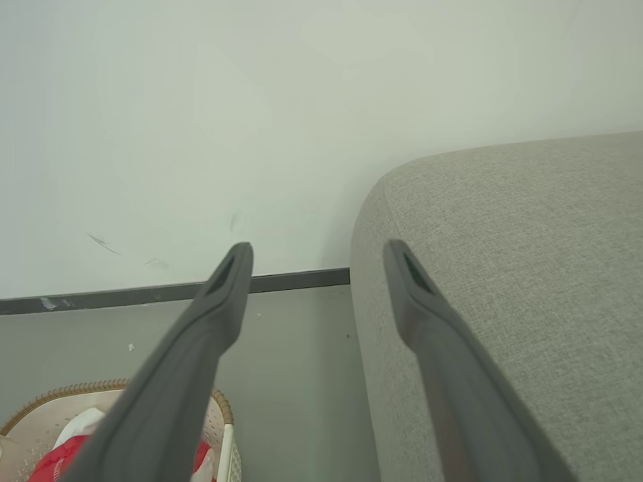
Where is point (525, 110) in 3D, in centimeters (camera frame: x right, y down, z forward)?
(29.0, -18.6, 48.0)

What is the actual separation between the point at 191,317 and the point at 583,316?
219mm

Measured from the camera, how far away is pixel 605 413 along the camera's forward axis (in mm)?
160

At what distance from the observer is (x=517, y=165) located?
332 millimetres

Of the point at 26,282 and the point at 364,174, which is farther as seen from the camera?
the point at 26,282

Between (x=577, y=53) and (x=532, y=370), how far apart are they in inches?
17.87

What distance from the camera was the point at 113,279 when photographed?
0.660 m

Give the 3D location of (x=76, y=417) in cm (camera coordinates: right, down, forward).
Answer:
(-31.5, 22.9, 39.7)

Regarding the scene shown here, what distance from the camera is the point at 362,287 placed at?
0.371 m

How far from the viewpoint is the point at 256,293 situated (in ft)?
2.318

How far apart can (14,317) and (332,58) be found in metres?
0.864

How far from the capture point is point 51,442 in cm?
39.7

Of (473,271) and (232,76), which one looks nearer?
(473,271)

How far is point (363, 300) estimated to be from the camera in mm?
363

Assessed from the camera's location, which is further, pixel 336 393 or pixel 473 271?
pixel 336 393

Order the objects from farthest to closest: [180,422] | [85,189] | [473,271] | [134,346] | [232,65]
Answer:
[134,346] → [85,189] → [232,65] → [473,271] → [180,422]

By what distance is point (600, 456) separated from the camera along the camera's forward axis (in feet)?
0.490

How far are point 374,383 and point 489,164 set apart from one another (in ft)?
0.810

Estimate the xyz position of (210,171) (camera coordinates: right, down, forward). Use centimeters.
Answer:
(-17.6, -11.1, 51.7)

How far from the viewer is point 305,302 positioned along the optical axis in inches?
26.92

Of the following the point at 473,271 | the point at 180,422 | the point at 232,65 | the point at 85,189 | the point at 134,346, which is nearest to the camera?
the point at 180,422

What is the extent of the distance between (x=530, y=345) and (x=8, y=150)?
0.693 metres

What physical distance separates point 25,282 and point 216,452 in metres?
0.575
